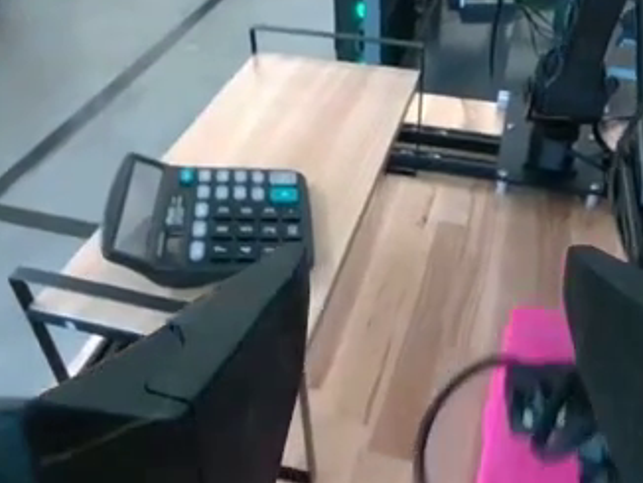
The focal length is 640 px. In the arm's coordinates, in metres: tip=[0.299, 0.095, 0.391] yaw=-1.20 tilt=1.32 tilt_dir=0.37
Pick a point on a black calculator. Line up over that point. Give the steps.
Black calculator: pixel (208, 215)
Where the gripper would land: below the picture
Offset right in the picture ≈ -0.151 m
Offset up in the picture ≈ 0.299 m
Picture right, in the arm's axes = (cos(yaw), sin(yaw)) = (cos(-1.20), sin(-1.20)) = (0.362, -0.932)
Picture up, in the arm's axes = (-sin(yaw), cos(yaw)) = (0.932, 0.362)
Move = offset right * picture right + offset up * picture up = -0.151 * (0.362, -0.932) + 0.299 * (0.932, 0.362) = (0.224, 0.249) m
New position = tip + move = (0.299, 0.095) + (0.224, 0.249) = (0.523, 0.344) m
Distance to move = sqrt(0.224^2 + 0.249^2) = 0.335 m
Already lined up (within 0.02 m)? 0.335 >= 0.02, so no
